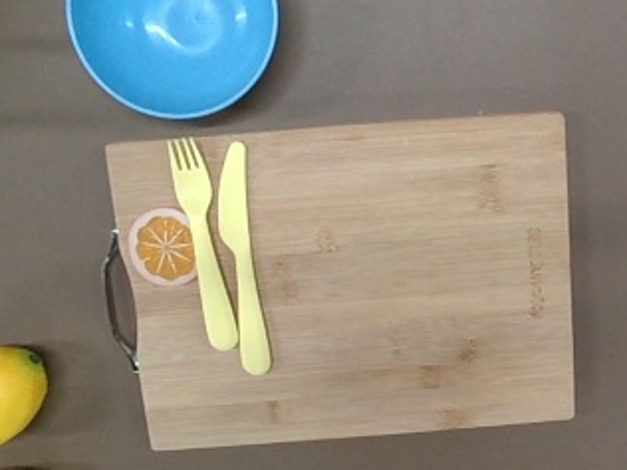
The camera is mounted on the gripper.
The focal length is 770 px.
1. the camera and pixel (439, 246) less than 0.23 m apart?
No
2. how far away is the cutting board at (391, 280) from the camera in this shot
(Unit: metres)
About 0.570 m
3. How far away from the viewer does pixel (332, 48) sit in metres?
About 0.555 m
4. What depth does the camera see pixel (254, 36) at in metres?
About 0.540 m
